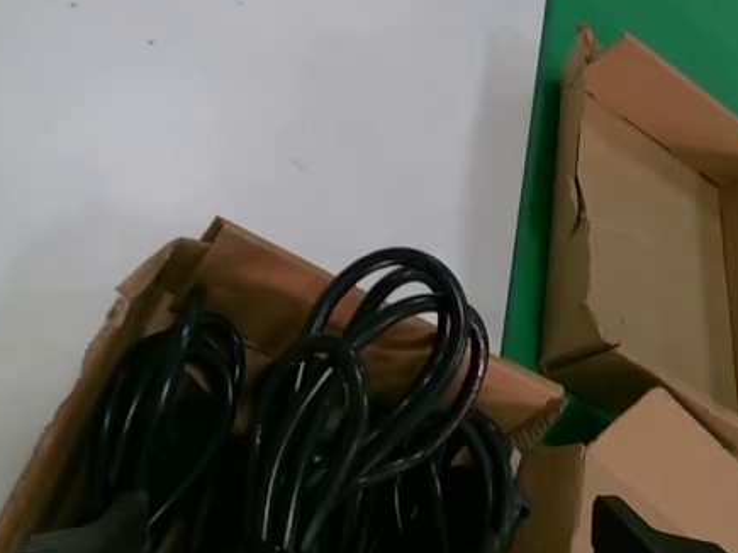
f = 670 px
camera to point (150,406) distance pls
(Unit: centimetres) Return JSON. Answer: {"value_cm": 23.2}
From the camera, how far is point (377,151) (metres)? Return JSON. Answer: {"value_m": 0.377}
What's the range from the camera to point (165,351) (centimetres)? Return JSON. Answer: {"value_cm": 24.0}
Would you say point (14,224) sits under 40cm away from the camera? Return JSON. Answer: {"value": true}
